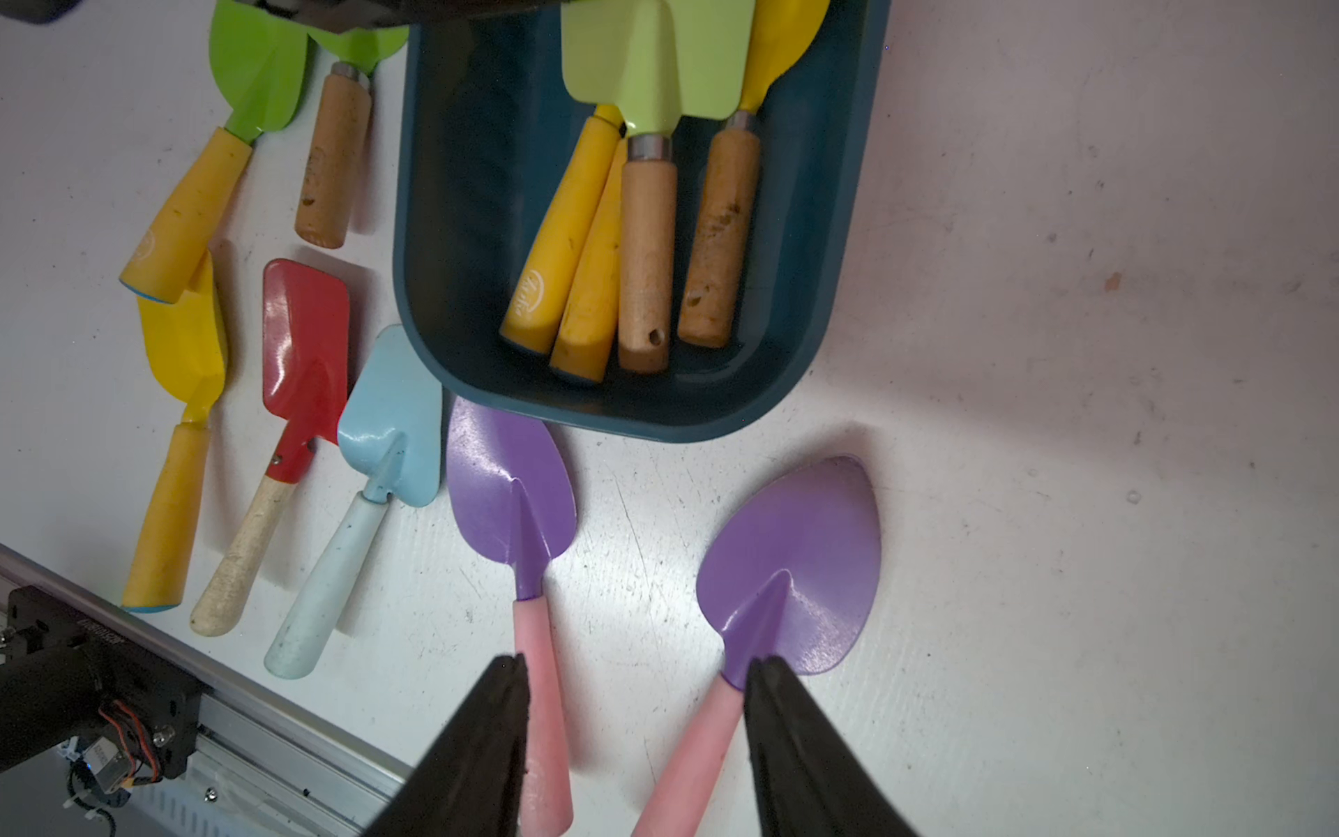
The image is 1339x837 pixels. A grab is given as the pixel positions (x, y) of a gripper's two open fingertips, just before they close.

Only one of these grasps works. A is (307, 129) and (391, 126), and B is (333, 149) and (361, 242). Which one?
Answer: A

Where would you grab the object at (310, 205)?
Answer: [[302, 167], [393, 227]]

